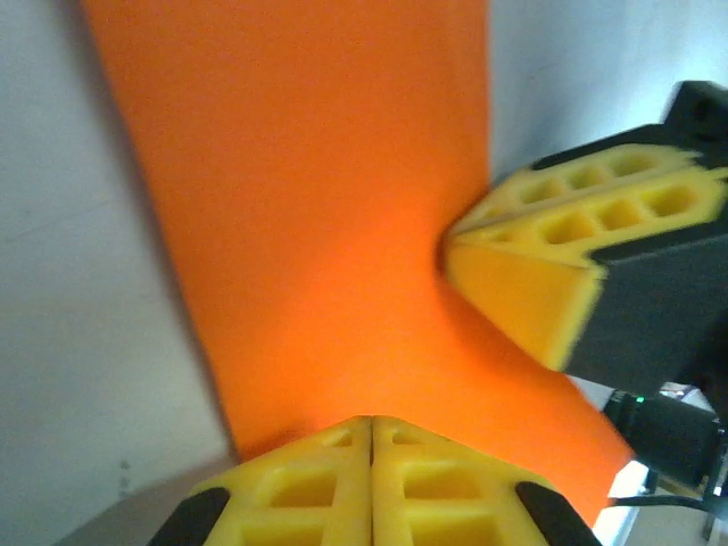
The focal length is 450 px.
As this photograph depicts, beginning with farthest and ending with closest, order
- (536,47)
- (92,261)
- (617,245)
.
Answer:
(536,47) > (617,245) > (92,261)

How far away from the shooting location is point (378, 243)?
4.15 inches

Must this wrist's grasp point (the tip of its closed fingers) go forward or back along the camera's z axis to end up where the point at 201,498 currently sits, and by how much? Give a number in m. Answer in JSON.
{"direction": "back", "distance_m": 0.032}

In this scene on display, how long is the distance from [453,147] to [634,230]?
0.156 feet

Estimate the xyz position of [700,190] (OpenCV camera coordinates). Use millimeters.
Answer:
(76, -19, 100)

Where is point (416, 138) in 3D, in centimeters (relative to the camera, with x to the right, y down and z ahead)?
(1.2, -3.2, 10.6)

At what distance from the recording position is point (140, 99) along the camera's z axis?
0.061 metres

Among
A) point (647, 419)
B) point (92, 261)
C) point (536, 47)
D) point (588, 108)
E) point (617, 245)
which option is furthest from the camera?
point (647, 419)

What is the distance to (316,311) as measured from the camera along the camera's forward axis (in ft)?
0.316

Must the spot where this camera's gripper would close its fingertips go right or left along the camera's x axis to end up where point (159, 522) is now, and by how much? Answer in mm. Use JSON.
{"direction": "left", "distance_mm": 39}

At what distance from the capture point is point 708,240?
89mm

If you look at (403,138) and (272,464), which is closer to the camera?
(272,464)

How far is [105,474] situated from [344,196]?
6.6 cm

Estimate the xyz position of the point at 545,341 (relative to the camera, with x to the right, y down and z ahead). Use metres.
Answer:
(0.045, 0.017, 0.110)

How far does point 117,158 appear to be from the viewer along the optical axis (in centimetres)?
6.2

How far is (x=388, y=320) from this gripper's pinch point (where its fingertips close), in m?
0.032

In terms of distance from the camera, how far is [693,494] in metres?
0.338

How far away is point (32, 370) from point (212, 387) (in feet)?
0.095

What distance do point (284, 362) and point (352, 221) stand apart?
1.31 inches

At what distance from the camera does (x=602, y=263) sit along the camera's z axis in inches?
3.70

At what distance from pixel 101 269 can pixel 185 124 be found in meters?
0.024

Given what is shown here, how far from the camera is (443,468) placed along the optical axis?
7.1 centimetres

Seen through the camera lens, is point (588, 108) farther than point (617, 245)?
Yes

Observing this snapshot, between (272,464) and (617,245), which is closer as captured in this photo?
(272,464)

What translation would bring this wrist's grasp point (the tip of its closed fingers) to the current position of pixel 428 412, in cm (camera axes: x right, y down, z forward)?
(1.8, 0.9, 4.7)

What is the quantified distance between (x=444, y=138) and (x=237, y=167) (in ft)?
0.196

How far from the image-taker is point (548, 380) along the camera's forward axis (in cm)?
19.6
